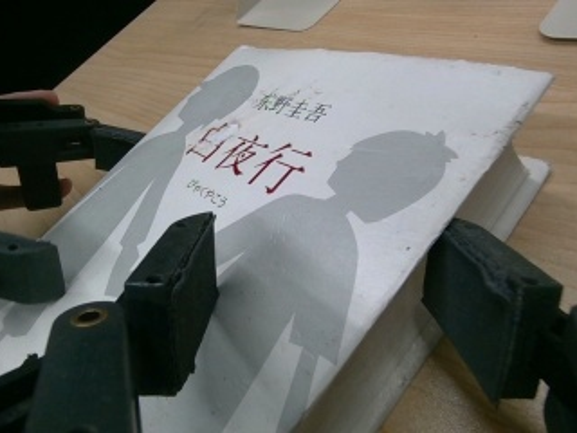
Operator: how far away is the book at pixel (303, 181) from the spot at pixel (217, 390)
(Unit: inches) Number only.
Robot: 2.1
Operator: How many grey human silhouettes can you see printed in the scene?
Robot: There are two grey human silhouettes.
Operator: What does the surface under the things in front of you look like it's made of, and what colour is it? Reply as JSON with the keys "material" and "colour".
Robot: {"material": "wood", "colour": "light brown"}
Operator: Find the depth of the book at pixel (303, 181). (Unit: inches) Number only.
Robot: 4.1
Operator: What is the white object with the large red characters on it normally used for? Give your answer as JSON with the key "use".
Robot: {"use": "reading"}
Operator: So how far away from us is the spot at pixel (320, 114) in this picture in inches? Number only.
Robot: 5.1
